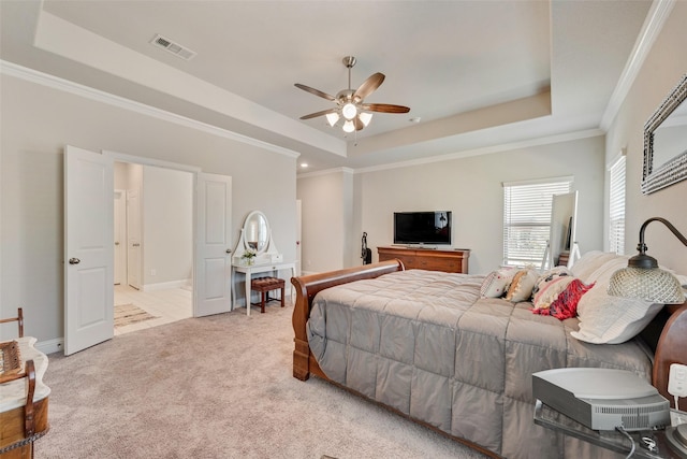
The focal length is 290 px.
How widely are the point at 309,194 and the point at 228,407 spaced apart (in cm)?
568

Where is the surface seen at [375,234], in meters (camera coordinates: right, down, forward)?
(0.71, 0.12, 6.57)

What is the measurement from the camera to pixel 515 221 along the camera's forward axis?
4832mm

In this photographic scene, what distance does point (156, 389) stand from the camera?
7.68 feet

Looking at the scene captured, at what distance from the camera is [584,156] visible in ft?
13.9

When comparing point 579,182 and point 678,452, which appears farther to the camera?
point 579,182

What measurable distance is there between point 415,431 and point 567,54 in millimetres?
3066

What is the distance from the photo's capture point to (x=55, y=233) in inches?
119

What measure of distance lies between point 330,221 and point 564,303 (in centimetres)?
546

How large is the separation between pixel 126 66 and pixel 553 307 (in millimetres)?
4161

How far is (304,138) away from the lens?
4891mm

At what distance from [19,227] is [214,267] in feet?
6.63

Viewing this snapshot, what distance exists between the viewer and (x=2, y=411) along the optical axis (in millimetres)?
865

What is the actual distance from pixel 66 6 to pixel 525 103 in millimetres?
4811

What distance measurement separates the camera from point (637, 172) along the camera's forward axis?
2479 millimetres

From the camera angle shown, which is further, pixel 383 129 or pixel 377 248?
pixel 377 248

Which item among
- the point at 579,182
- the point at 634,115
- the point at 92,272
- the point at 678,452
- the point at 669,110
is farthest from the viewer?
the point at 579,182

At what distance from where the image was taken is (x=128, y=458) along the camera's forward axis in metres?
1.65

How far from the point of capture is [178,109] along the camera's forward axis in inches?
143

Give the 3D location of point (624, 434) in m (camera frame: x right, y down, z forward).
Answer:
(0.87, 0.64, 0.92)

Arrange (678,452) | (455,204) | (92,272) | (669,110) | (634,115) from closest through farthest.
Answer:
(678,452)
(669,110)
(634,115)
(92,272)
(455,204)

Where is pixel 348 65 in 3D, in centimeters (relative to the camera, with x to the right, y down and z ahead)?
(5, -171, 306)

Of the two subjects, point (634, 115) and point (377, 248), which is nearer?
point (634, 115)
